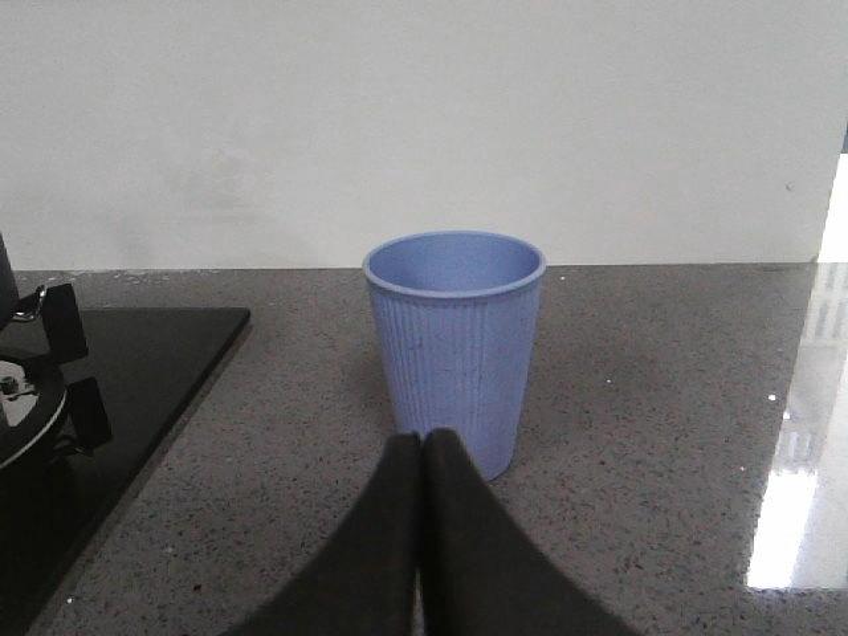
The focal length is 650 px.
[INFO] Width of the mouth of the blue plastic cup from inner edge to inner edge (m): 0.078
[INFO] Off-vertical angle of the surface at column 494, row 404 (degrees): 8
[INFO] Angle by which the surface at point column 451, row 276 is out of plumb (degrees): 15
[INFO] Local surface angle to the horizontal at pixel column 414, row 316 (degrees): 84
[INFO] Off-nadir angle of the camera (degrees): 64
